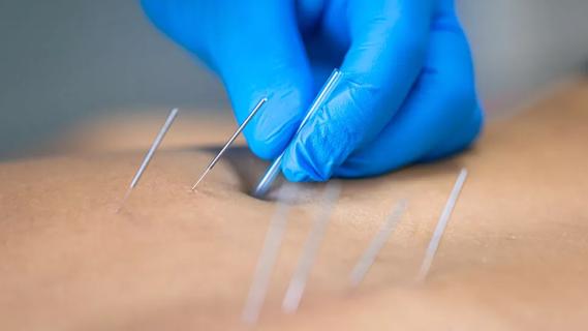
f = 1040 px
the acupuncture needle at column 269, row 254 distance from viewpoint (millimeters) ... 224
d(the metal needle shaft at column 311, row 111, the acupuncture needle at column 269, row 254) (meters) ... 0.07
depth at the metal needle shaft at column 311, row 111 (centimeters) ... 28
